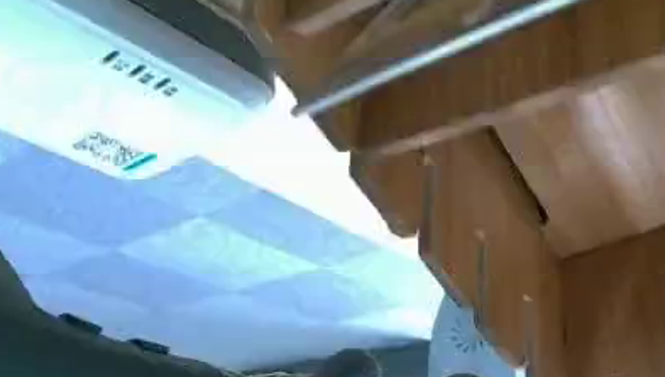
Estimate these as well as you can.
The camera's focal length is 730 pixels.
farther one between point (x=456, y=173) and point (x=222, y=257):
point (x=222, y=257)
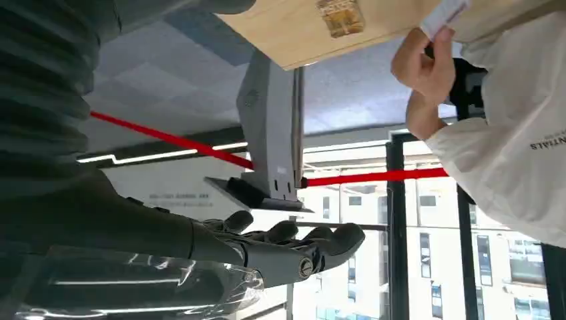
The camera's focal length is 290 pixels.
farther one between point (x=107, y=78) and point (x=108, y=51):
point (x=107, y=78)
